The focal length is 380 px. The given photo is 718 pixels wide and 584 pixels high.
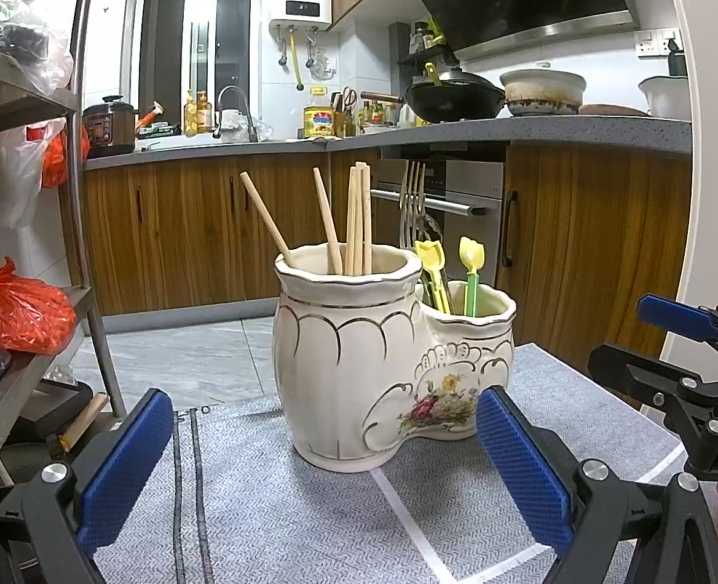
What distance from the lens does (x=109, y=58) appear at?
1.384 metres

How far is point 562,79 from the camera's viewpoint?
737 mm

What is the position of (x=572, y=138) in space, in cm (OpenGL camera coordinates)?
(34.4, 23.8, -49.5)

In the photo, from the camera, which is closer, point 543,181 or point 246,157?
point 543,181

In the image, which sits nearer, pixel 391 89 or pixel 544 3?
pixel 544 3

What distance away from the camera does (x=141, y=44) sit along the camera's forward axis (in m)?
1.617

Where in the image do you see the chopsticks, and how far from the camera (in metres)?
(357, 217), 0.246 metres

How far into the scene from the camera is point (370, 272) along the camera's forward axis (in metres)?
0.247

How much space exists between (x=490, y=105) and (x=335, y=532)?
4.114 feet

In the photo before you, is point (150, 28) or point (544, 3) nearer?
point (544, 3)

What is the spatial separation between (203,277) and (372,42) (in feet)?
5.129

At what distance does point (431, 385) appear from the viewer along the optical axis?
0.226 metres

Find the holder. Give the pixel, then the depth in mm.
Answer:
[387, 352], 196 mm

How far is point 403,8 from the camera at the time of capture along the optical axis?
59.35 inches

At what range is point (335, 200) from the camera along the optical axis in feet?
5.291

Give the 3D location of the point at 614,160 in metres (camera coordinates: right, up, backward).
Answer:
(0.393, 0.194, -0.455)

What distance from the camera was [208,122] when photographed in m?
1.838

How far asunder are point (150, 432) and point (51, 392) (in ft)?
2.878

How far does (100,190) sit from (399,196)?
119.8 cm
